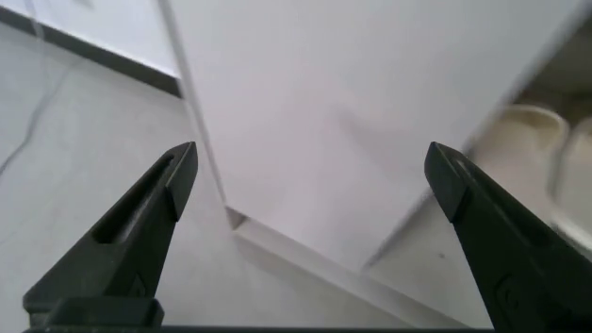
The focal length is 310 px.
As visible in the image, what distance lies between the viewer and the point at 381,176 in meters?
0.306

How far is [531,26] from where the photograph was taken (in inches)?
6.40

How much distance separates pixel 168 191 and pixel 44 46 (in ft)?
4.159

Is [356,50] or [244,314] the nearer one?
[356,50]

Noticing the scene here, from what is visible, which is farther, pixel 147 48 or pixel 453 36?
pixel 147 48

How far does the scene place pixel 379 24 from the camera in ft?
0.645

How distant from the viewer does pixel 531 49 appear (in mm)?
170

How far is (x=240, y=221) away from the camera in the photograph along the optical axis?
682 mm

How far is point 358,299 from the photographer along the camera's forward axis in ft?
2.124

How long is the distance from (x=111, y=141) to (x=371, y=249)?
74.4 cm

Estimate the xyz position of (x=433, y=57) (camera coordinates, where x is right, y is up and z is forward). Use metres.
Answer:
(0.088, 0.070, 0.197)

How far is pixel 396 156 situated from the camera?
27.5 cm

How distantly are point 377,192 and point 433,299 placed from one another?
0.296 metres

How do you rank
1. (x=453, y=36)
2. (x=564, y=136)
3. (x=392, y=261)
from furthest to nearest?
1. (x=392, y=261)
2. (x=564, y=136)
3. (x=453, y=36)

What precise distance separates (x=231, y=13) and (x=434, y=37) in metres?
0.152

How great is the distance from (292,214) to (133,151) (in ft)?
1.827

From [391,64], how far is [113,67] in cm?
97.0

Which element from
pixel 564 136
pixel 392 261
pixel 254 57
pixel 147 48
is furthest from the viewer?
pixel 147 48

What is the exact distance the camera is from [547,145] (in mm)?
371

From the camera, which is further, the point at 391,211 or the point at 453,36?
the point at 391,211

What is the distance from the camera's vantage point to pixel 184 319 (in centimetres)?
60.5

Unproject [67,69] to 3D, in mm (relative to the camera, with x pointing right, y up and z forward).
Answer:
(-723, 308, 955)

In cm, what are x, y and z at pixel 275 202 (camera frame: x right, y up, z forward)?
(-3.1, -5.4, 46.3)
